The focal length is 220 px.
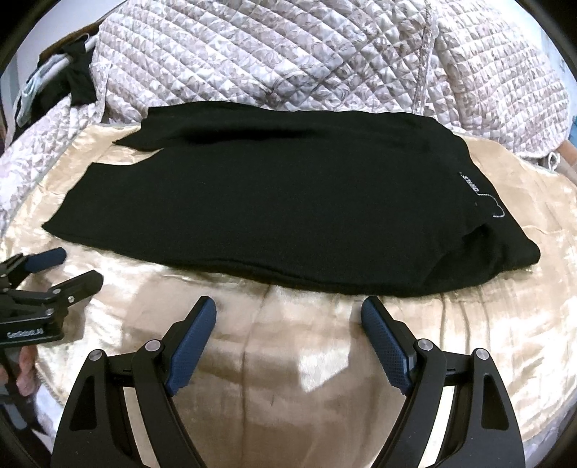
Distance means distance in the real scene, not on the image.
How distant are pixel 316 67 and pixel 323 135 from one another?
19.8 cm

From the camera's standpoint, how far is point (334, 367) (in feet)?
0.311

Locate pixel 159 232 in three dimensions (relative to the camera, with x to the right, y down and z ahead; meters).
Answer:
(-0.099, -0.007, 0.151)

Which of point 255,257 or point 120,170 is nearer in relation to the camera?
point 255,257

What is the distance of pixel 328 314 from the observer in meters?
0.114

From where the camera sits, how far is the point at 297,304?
119 mm

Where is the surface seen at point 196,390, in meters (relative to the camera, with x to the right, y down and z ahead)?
(-0.046, 0.076, 0.087)

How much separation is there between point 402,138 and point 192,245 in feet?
0.890

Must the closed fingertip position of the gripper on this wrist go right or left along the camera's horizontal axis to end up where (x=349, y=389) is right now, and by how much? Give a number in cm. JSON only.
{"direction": "right", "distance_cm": 2.9}

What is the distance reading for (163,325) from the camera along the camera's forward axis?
0.109 m

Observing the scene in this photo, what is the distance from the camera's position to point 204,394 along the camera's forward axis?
8.5 centimetres

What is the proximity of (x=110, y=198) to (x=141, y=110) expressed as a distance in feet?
1.133

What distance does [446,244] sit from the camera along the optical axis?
0.421 ft

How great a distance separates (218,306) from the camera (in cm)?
11.9

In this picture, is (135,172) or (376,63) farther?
(376,63)

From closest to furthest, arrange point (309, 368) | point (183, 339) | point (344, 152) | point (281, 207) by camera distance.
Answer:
point (183, 339) → point (309, 368) → point (281, 207) → point (344, 152)

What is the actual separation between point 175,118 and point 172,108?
0.273 feet

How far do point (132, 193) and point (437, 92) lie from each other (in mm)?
548

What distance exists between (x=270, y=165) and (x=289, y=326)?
0.152 meters

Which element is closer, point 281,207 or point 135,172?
point 281,207

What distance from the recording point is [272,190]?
0.585 ft

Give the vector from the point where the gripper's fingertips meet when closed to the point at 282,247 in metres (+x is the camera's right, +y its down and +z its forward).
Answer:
(-0.004, -0.033, 0.008)

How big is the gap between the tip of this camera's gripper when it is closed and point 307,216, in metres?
0.062

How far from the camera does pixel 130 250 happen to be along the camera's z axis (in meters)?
0.142

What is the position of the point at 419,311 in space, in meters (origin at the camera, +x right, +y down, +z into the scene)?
(0.079, 0.042, 0.110)

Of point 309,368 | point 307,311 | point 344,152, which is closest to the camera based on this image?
point 309,368

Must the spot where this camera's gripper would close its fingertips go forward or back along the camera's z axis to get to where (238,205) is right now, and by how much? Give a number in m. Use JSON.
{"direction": "forward", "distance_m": 0.039}
